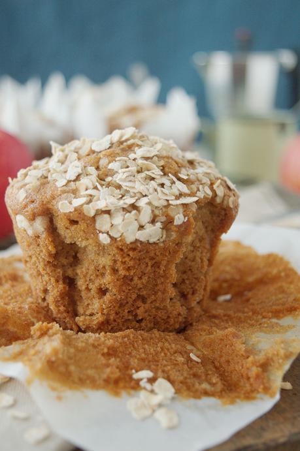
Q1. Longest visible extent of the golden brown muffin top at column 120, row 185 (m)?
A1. 0.073

